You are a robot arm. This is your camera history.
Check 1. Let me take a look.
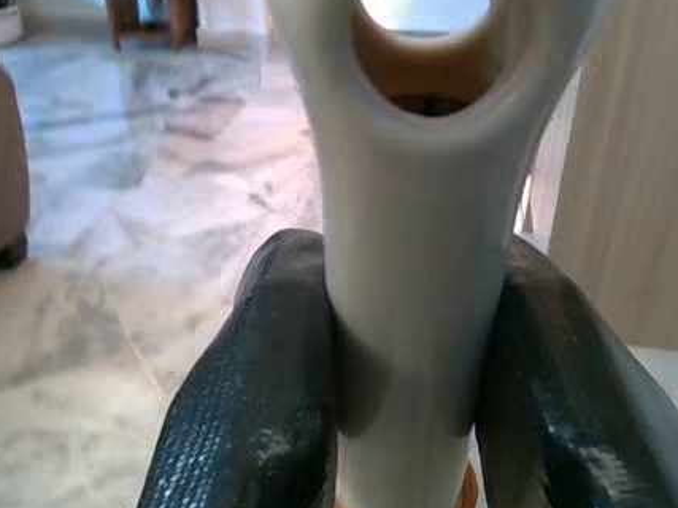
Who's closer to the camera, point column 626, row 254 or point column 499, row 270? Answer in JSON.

{"result": "point column 499, row 270"}

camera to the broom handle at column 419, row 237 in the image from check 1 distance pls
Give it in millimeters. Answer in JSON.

{"result_mm": 64}

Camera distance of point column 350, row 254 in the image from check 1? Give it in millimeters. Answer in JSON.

{"result_mm": 69}

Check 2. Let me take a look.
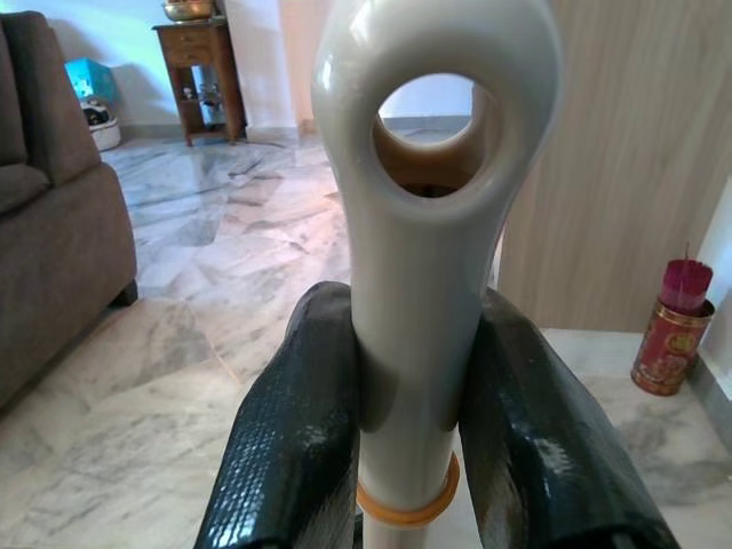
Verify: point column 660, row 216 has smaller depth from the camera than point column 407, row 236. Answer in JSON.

{"result": false}

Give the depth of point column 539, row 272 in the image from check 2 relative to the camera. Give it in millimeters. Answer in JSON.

{"result_mm": 1198}

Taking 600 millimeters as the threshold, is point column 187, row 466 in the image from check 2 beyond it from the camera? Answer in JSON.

{"result": true}

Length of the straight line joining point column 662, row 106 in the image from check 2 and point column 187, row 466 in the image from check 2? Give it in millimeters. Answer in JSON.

{"result_mm": 1240}

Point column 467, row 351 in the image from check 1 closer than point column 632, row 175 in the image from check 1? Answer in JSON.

{"result": true}

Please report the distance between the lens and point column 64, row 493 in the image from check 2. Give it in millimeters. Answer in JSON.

{"result_mm": 940}

